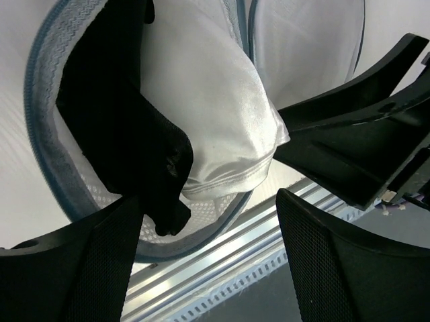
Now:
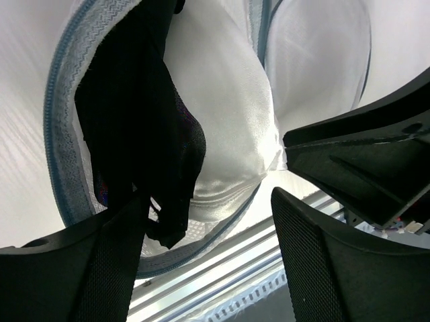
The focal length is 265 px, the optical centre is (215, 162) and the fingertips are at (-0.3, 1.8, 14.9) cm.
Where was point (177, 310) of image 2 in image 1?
[185, 289]
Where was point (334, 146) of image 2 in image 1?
[315, 130]
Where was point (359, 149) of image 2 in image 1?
[338, 131]
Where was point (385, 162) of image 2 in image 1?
[363, 143]
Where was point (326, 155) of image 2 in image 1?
[307, 140]
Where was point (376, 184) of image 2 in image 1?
[356, 165]
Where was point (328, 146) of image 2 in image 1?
[309, 130]
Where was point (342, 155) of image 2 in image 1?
[323, 139]
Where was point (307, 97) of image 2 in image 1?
[299, 72]
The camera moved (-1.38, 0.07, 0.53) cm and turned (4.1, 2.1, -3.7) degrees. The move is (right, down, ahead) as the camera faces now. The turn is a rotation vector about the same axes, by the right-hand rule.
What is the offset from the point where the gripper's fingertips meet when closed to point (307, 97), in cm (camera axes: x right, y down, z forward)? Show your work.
In image 1: (299, 72)
Lens distortion: small
Corrected for the turn = (299, 72) rotated by (-4.1, -2.1, 3.7) degrees = (292, 99)
Parallax in x = 292 - 307 = -15 px
Pixels from centre = 292 - 215 = 77 px
Depth = (focal length * move right - pixels from centre * move ahead) / parallax = (265 * (-1.38) - 77 * 0.53) / (-15) = (-365.7 - 40.81) / (-15) = -406.51 / (-15) = 27.1 cm
Right of the camera = (x - centre x) * depth / focal length = (307 - 215) * 27.1 / 265 = 9.4 cm
Down from the camera = (y - centre y) * depth / focal length = (97 - 162) * 27.1 / 265 = -6.6 cm
Offset = (right, down, depth) - fingertips = (9.4, -6.6, 27.1) - (-0.3, 1.8, 14.9) = (9.7, -8.4, 12.2) cm
Would closing now pinch that exact spot? no
